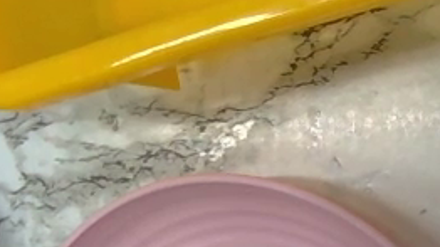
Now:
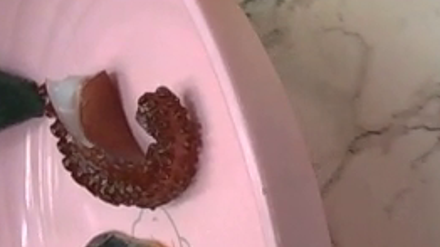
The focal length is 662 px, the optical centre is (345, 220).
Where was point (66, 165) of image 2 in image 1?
moved
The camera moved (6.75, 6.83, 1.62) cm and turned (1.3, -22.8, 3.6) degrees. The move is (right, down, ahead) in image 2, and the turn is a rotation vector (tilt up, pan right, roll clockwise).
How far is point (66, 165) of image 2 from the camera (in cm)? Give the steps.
Same point in image 1: it moved, so can't triangulate
Estimated depth ≈ 18.8 cm
